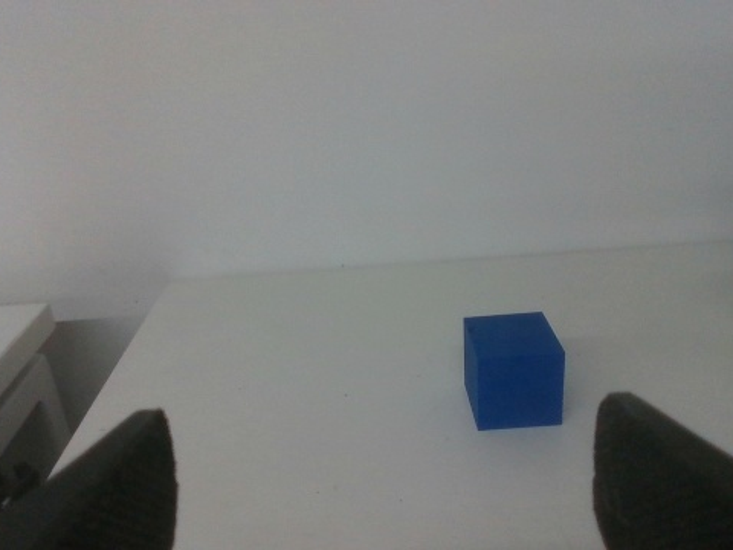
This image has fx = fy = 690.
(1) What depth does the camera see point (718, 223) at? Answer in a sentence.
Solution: From the viewpoint of this photo, point (718, 223) is 64.1 centimeters away.
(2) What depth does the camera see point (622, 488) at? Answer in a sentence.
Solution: From the viewpoint of this photo, point (622, 488) is 10.7 centimeters away.
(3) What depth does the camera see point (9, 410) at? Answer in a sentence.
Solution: From the viewpoint of this photo, point (9, 410) is 56.0 centimeters away.
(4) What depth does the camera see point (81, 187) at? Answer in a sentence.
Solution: From the viewpoint of this photo, point (81, 187) is 63.1 centimeters away.
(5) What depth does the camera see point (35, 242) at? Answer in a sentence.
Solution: From the viewpoint of this photo, point (35, 242) is 65.5 centimeters away.
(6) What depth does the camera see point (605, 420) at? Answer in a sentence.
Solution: From the viewpoint of this photo, point (605, 420) is 11.2 centimeters away.
